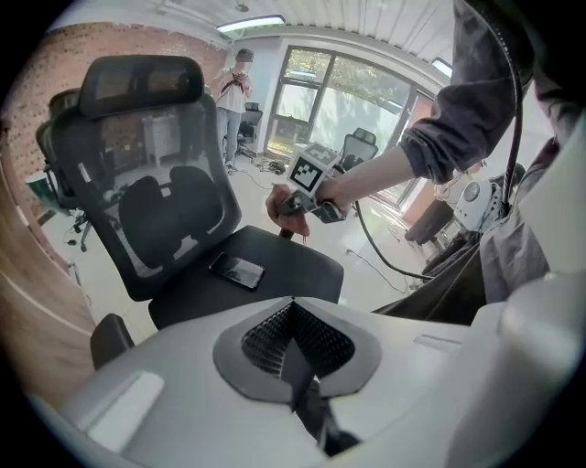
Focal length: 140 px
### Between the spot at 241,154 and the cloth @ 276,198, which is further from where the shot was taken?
the spot at 241,154

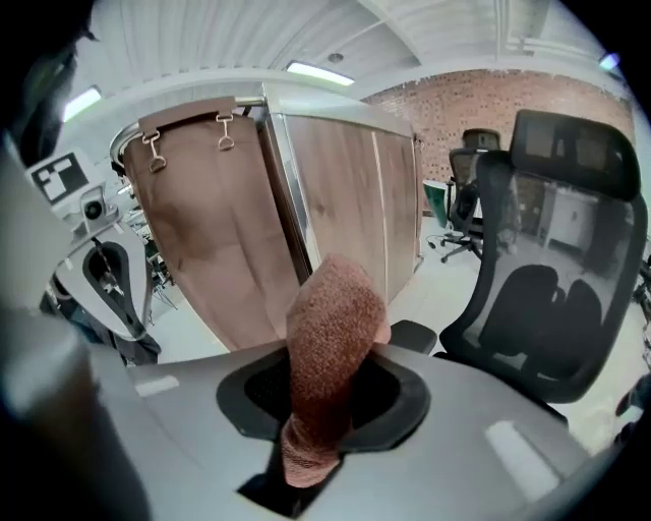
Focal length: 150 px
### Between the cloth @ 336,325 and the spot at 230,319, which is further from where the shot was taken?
the spot at 230,319

